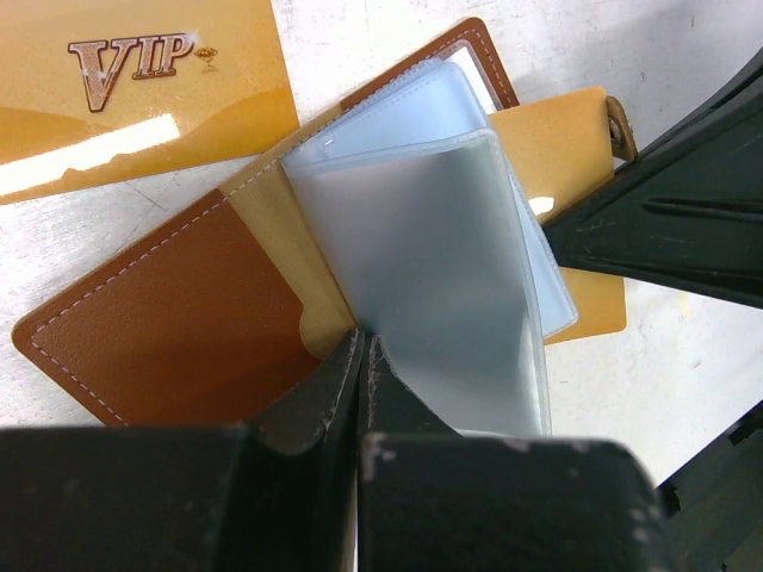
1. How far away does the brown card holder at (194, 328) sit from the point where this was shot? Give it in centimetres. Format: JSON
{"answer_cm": 12.9}
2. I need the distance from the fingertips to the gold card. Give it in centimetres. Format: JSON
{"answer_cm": 9.5}
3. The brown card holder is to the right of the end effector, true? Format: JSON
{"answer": false}
